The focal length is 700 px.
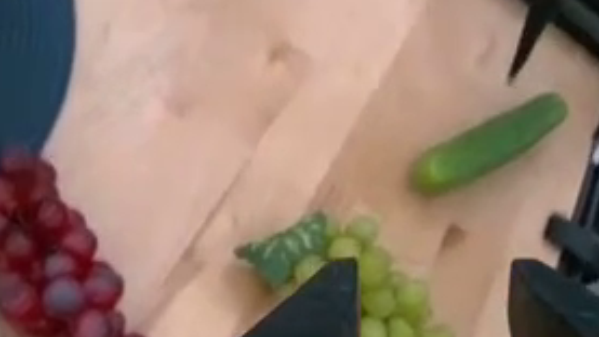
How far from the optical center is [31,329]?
32.6 cm

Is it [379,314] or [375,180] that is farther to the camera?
[375,180]

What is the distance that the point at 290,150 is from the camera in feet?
1.513

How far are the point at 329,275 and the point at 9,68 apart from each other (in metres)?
0.358

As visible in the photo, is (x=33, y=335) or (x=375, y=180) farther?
(x=375, y=180)

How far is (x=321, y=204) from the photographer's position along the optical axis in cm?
45.3

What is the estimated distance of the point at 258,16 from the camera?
49.6 centimetres

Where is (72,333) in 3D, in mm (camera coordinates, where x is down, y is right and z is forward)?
(74, -100, 323)

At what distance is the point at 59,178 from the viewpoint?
39.7 cm

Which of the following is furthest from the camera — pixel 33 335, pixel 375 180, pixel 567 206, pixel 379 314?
pixel 567 206

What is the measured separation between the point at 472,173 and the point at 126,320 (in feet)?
0.803

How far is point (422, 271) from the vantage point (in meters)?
0.462

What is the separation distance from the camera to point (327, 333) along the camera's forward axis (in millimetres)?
79

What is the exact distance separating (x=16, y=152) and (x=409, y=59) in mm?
294

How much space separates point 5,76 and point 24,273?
0.424 ft

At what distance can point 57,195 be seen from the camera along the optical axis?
1.183 ft

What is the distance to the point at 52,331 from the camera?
32.9 cm

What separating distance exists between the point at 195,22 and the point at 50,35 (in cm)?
9.2

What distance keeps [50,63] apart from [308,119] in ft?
0.532

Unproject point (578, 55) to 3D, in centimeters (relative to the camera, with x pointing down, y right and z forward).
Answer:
(-10.4, 25.6, 62.0)

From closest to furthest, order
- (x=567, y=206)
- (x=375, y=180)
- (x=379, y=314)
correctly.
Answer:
(x=379, y=314) < (x=375, y=180) < (x=567, y=206)

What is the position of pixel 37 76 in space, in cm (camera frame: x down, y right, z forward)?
(-5.2, -14.7, 41.4)
